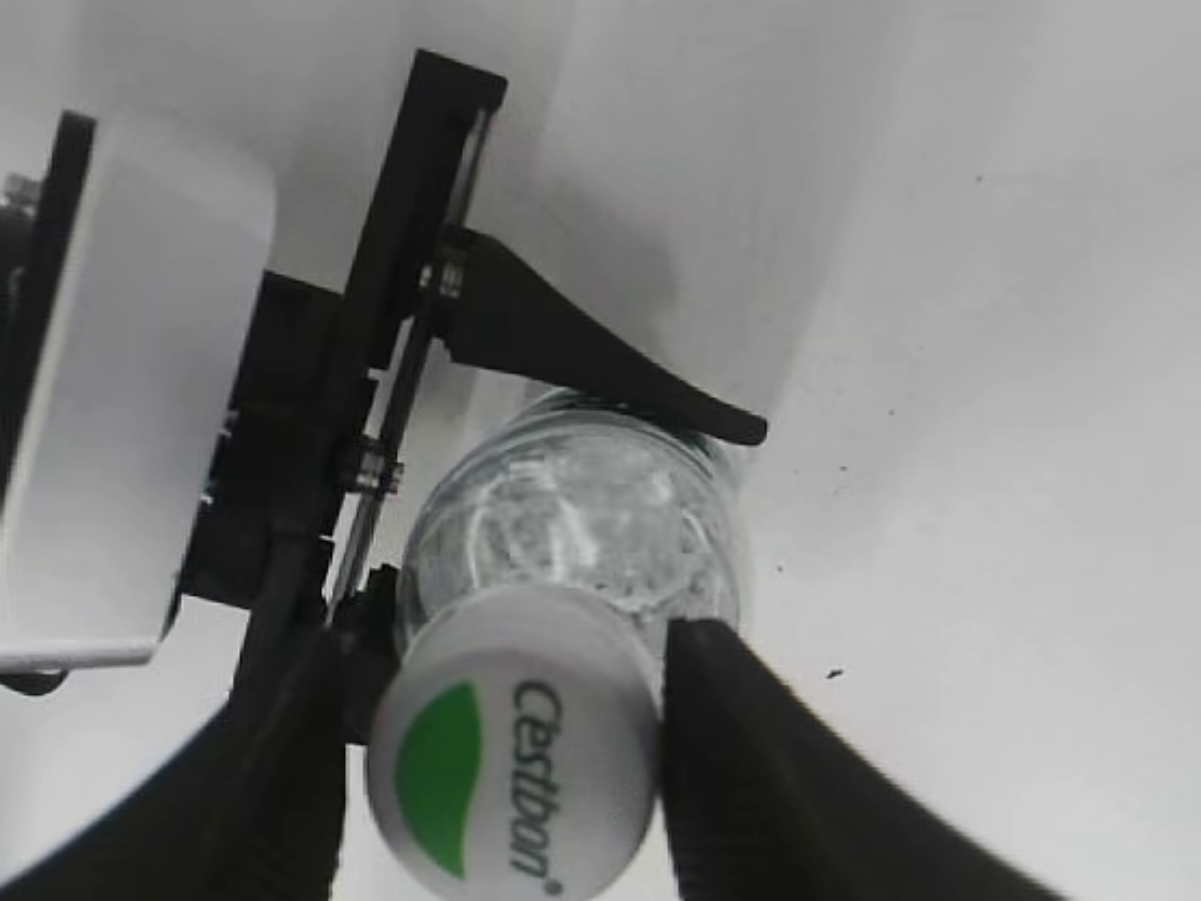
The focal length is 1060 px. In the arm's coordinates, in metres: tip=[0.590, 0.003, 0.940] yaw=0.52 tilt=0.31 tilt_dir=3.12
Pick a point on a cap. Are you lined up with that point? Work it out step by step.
Cap: at (510, 783)
Spot straight below the gripper: (504, 701)
Gap right in the picture ≈ 0.004 m
Gap up in the picture ≈ -0.001 m
Picture right, in the arm's axes = (cos(yaw), sin(yaw)) = (cos(0.52), sin(0.52)) = (0.868, 0.497)
Picture up, in the arm's axes = (-sin(yaw), cos(yaw)) = (-0.497, 0.868)
Move = gap right × picture right + gap up × picture up = 0.004 × (0.868, 0.497) + (-0.001) × (-0.497, 0.868) = (0.004, 0.001) m
New position = tip + move = (0.590, 0.003) + (0.004, 0.001) = (0.594, 0.004) m
Length of the move = √(0.004² + 0.001²) = 0.004 m
Lined up (within 0.02 m)? 0.004 < 0.02, so yes
